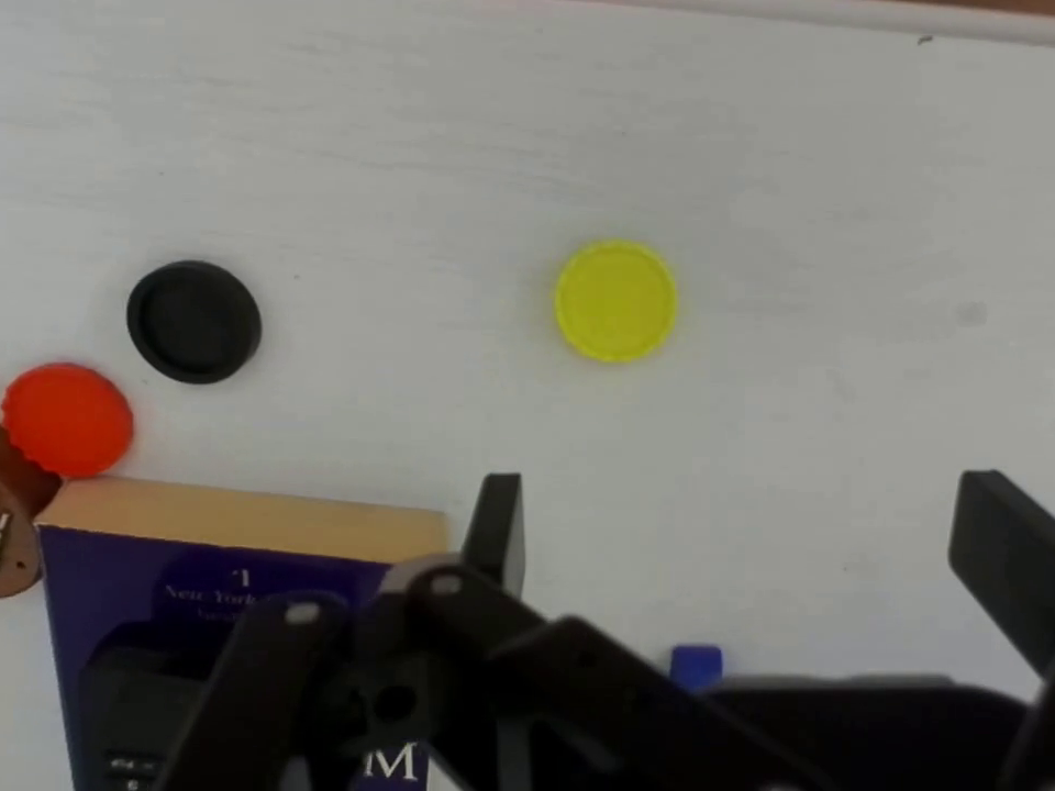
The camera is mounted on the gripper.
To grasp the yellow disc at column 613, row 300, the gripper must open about 0.032m.
